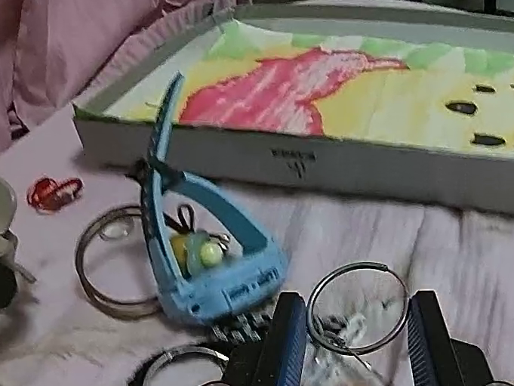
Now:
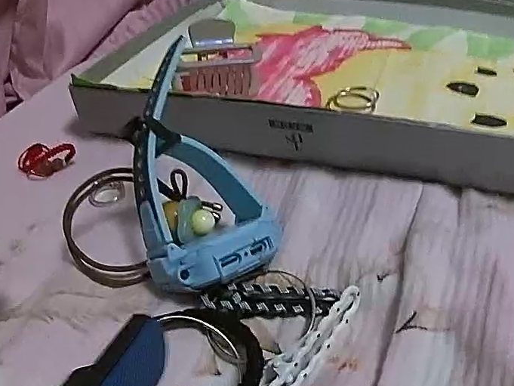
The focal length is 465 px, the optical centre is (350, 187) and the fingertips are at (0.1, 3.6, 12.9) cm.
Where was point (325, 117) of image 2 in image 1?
[326, 145]
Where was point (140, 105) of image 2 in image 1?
[143, 141]
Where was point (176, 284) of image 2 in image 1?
[187, 318]
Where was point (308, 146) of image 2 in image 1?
[311, 174]
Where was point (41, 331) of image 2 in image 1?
[58, 367]
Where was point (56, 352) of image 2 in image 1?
out of view
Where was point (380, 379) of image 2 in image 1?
out of view
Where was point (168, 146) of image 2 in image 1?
[173, 184]
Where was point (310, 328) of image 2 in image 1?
[319, 356]
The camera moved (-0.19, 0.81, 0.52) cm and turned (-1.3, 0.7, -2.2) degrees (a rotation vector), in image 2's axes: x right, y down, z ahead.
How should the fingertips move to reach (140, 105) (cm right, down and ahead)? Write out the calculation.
In image 1: (143, 141)
Lens distortion: too large to triangulate
Depth by eye ≈ 24.8 cm
Right of the camera ≈ -12.3 cm
Down from the camera ≈ -4.8 cm
From the fingertips = (right, down, depth) - fingertips = (-12.3, -4.8, 24.8) - (0.1, 3.6, 12.9) = (-12.4, -8.4, 11.9) cm
Would the fingertips close on that exact spot? no
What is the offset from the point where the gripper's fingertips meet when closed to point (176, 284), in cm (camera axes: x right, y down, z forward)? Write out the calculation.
In image 1: (187, 318)
Lens distortion: too large to triangulate
Depth by eye ≈ 16.9 cm
Right of the camera ≈ -6.8 cm
Down from the camera ≈ 3.8 cm
From the fingertips = (right, down, depth) - fingertips = (-6.8, 3.8, 16.9) - (0.1, 3.6, 12.9) = (-6.9, 0.2, 4.0) cm
Would the fingertips close on that exact spot? no
